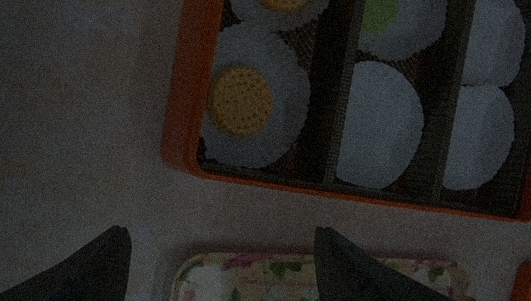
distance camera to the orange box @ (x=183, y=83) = 28 centimetres
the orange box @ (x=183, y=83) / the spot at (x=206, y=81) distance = 3 centimetres
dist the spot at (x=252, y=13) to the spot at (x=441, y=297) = 26 centimetres
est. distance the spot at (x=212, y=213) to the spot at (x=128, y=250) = 18 centimetres
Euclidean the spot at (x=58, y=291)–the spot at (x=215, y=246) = 25 centimetres
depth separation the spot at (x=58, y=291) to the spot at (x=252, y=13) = 23 centimetres
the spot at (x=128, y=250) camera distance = 14 centimetres
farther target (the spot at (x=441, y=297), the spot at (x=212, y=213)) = the spot at (x=212, y=213)
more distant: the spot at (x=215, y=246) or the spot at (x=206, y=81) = the spot at (x=215, y=246)
